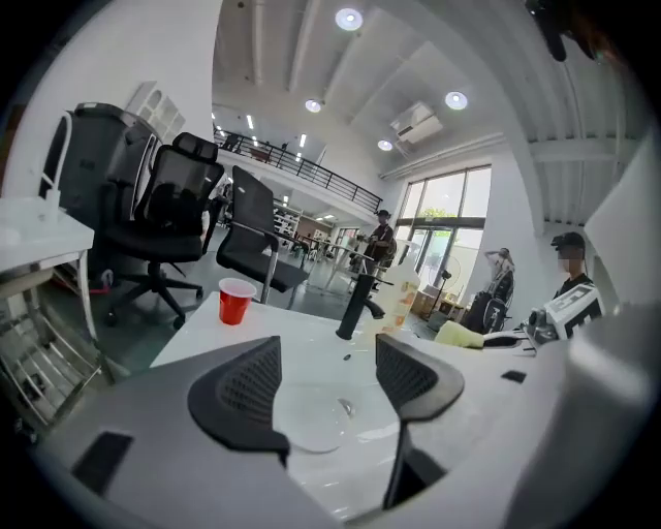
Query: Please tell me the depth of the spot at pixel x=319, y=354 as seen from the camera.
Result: 1.0 feet
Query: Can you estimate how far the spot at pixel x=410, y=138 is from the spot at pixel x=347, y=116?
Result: 8.9 feet
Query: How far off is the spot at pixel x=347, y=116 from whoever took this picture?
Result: 15.9 feet
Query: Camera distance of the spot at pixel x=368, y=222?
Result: 21.0 feet
